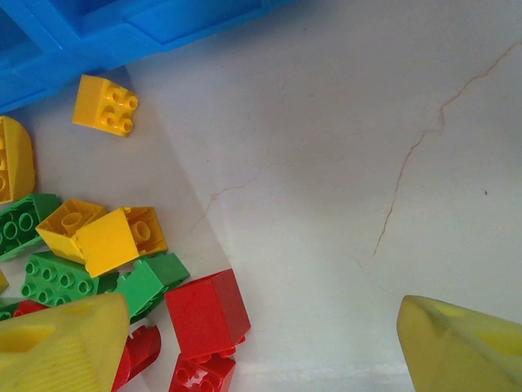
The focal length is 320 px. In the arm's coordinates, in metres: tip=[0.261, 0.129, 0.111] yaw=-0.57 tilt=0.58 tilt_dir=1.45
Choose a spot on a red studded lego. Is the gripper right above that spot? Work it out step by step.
Red studded lego: pixel (142, 347)
Where the gripper would land: (310, 261)
Offset right in the image: about -0.103 m
Offset up in the image: about -0.055 m
Image right, in the arm's axes = (cos(yaw), sin(yaw)) = (cos(-0.57), sin(-0.57)) = (0.842, -0.540)
Image up, in the arm's axes = (-sin(yaw), cos(yaw)) = (0.540, 0.842)
Move = offset right * image right + offset up * image up = -0.103 * (0.842, -0.540) + (-0.055) * (0.540, 0.842) = (-0.116, 0.009) m
New position = tip + move = (0.261, 0.129) + (-0.116, 0.009) = (0.145, 0.138) m
Length of the move = sqrt((-0.116)^2 + 0.009^2) = 0.116 m
Lined up (within 0.02 m)? 0.116 >= 0.02, so no
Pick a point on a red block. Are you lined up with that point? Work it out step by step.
Red block: pixel (207, 310)
Where the gripper would land: (310, 261)
Offset right in the image: about -0.051 m
Offset up in the image: about -0.023 m
Image right, in the arm's axes = (cos(yaw), sin(yaw)) = (cos(-0.57), sin(-0.57)) = (0.842, -0.540)
Image up, in the arm's axes = (-sin(yaw), cos(yaw)) = (0.540, 0.842)
Move = offset right * image right + offset up * image up = -0.051 * (0.842, -0.540) + (-0.023) * (0.540, 0.842) = (-0.055, 0.008) m
New position = tip + move = (0.261, 0.129) + (-0.055, 0.008) = (0.206, 0.137) m
Length of the move = sqrt((-0.055)^2 + 0.008^2) = 0.056 m
Lined up (within 0.02 m)? 0.056 >= 0.02, so no
